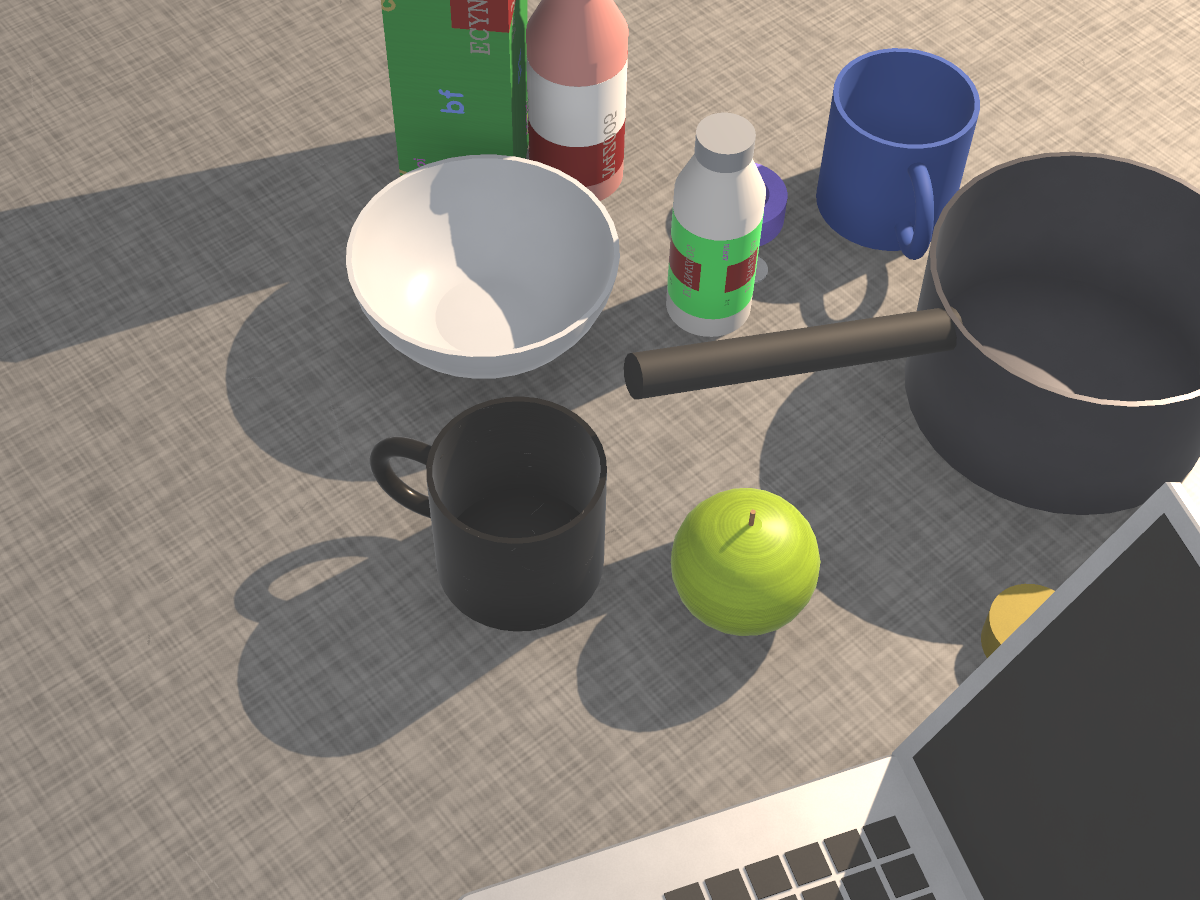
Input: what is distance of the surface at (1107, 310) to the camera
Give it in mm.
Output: 955 mm.
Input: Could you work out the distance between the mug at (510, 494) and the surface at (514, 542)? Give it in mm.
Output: About 108 mm, straight-line.
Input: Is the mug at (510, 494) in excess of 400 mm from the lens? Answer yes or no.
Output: yes
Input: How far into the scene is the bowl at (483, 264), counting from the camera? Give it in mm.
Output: It's 966 mm away.
